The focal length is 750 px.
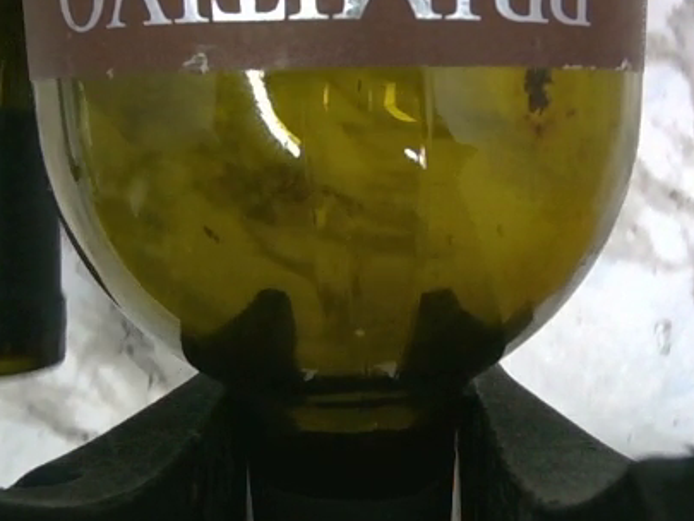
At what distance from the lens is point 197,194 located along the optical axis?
0.08m

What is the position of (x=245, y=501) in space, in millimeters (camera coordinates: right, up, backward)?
(-14, -34, -108)

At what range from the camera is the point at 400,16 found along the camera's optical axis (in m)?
0.07

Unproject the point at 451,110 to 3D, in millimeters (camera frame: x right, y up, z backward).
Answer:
(11, 16, -77)

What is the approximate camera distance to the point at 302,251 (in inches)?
3.18

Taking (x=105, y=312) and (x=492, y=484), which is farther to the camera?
(x=105, y=312)

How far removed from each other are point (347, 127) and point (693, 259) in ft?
0.72

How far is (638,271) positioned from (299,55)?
21.3cm

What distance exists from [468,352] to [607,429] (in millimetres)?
195

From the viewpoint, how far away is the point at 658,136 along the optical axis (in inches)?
9.88

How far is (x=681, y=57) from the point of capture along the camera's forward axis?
24.8cm

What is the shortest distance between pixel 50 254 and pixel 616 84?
0.12 m

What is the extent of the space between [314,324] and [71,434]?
195 millimetres

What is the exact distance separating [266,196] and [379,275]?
0.049 feet

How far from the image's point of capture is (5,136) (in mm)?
155

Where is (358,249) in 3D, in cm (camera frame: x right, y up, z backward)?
(0.1, 0.1, -8.1)

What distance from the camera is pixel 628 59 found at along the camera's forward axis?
89mm

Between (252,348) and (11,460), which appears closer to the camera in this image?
(252,348)

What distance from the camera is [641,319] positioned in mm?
258

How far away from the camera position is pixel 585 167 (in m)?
0.09

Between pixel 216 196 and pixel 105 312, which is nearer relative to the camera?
pixel 216 196
